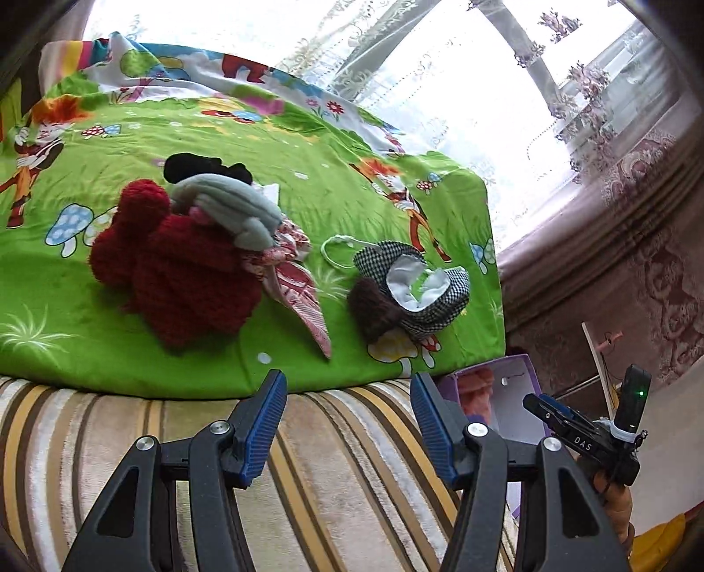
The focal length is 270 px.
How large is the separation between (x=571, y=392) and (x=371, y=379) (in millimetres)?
1686

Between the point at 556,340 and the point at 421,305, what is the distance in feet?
5.99

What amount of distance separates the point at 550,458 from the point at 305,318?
0.19 m

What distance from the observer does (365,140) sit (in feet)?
1.80

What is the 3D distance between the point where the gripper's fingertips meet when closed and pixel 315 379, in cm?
7.9

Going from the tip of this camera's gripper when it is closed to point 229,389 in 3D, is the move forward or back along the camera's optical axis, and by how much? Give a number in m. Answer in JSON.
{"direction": "forward", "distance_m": 0.032}

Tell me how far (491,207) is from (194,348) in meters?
1.19

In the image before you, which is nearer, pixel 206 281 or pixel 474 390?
pixel 206 281

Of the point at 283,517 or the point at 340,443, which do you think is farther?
the point at 340,443

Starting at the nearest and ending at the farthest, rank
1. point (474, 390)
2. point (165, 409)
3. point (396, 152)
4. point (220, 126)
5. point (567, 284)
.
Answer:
point (165, 409), point (220, 126), point (474, 390), point (396, 152), point (567, 284)

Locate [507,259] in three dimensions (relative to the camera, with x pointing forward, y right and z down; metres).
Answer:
(1.053, 0.715, -0.197)

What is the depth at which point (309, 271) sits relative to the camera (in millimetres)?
259

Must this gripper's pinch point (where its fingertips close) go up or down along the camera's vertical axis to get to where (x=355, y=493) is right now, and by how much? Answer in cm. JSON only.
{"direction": "down", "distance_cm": 6.3}

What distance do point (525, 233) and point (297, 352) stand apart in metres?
1.22

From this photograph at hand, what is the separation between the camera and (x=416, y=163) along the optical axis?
524 mm

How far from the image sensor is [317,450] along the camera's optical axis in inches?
5.22

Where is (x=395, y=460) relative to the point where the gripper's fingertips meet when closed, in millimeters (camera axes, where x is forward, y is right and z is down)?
(11, 29, 59)

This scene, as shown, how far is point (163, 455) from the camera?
0.203 feet

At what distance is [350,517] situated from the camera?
104mm

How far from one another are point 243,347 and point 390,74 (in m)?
0.69

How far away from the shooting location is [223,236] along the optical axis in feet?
0.47

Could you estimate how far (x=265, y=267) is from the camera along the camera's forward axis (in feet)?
0.56

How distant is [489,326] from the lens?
412 millimetres

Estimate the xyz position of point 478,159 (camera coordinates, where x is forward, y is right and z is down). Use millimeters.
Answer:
(757, 451, -493)

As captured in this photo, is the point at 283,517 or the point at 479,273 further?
the point at 479,273

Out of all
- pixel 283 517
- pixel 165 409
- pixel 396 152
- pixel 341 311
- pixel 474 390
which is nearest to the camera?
pixel 283 517

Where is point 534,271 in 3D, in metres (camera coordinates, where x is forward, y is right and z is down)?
(1.006, 0.844, -0.147)
